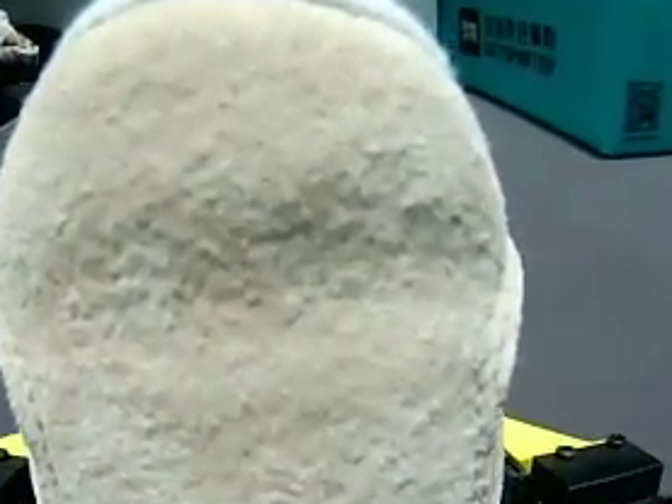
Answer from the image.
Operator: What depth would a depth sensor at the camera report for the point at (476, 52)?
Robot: 54.0 cm
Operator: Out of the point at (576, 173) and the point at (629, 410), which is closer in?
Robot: the point at (629, 410)
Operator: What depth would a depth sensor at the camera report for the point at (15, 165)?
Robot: 4.8 cm
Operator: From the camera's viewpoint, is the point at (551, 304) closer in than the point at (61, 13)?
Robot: yes
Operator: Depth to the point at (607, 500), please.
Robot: 6.6 cm
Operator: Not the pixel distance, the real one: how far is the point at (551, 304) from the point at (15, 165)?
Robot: 20.1 cm
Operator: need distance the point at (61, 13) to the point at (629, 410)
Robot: 264.9 cm
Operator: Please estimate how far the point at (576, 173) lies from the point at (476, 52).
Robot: 27.0 cm
